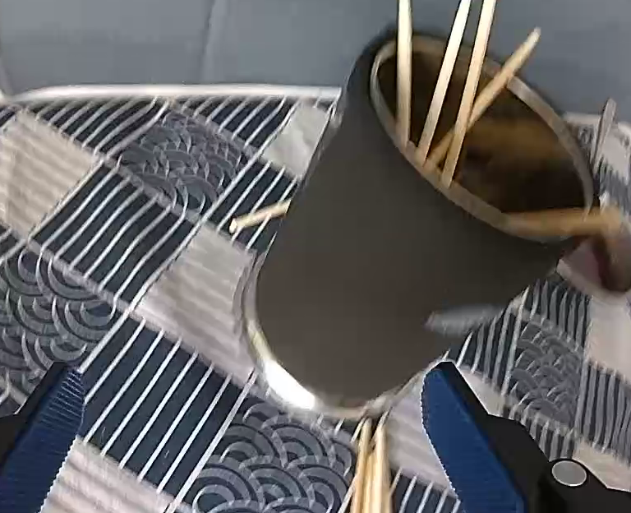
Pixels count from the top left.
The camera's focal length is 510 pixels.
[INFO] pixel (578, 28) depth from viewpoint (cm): 40.8
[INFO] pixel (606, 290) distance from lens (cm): 37.4
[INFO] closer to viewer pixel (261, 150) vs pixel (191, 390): pixel (191, 390)
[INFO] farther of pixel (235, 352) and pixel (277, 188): pixel (277, 188)
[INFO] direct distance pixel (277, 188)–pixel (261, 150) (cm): 3.5
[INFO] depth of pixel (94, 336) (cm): 24.0
